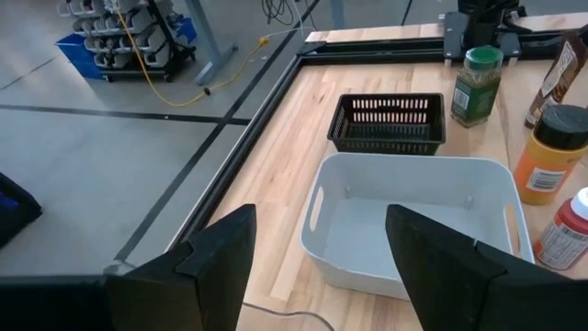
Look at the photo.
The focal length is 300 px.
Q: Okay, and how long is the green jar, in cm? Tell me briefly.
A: close to 11.4 centimeters
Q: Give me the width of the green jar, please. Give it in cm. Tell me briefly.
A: Roughly 5.7 centimeters.
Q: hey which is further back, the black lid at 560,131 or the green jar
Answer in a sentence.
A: The more distant is the green jar.
